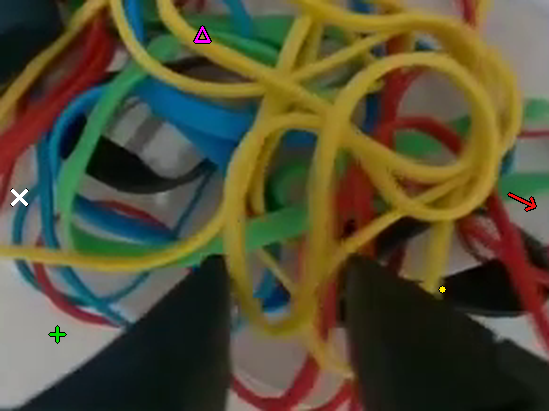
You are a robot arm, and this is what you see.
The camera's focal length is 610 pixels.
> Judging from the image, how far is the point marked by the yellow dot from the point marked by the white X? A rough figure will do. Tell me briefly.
roughly 4 inches
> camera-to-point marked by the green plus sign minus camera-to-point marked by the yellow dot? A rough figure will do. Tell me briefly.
Close to 1 inch.
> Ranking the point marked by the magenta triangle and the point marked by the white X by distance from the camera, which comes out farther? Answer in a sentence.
The point marked by the white X is more distant.
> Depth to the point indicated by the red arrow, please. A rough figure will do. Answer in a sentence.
That's 6 inches.
